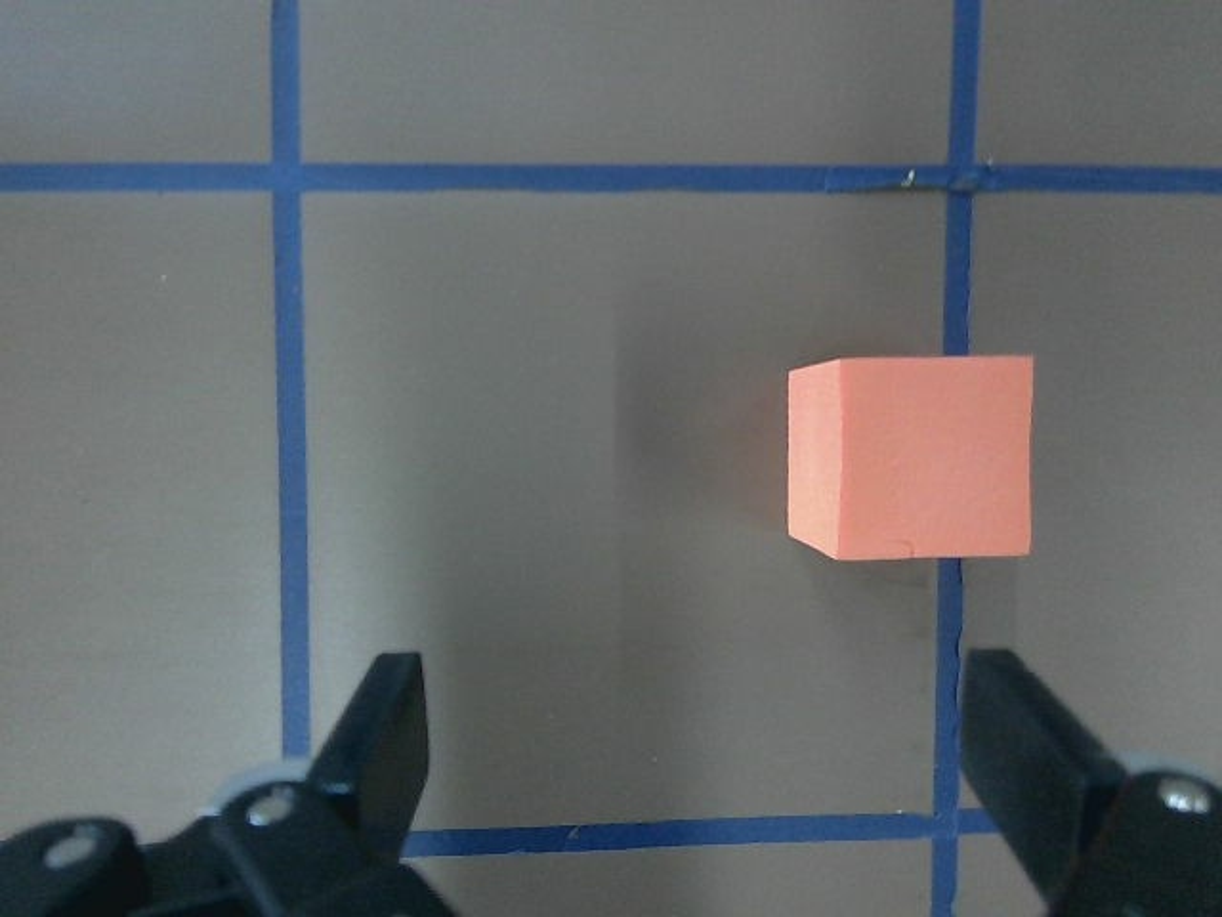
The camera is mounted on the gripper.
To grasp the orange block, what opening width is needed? about 7.9 centimetres
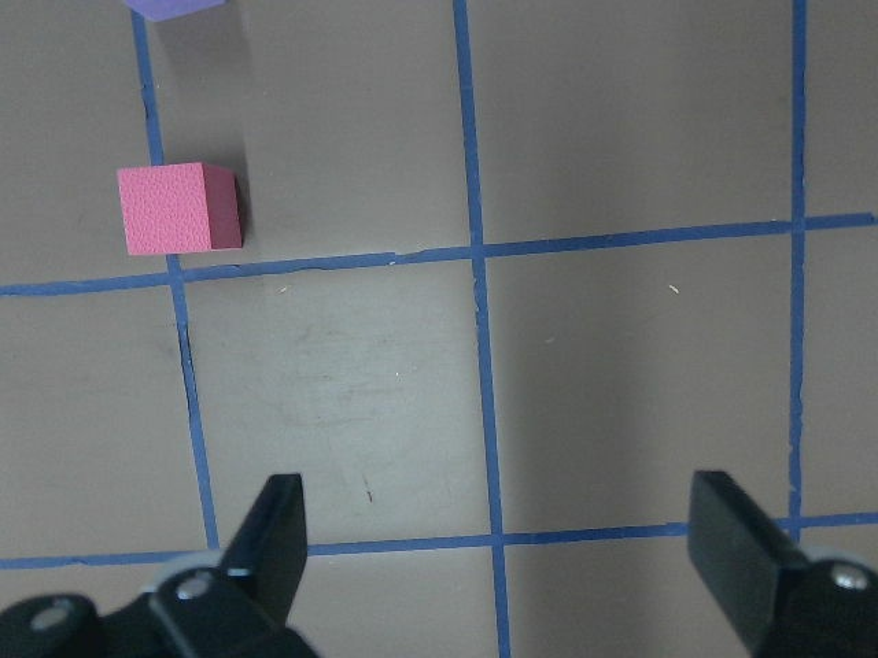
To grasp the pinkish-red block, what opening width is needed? about 7.9 centimetres
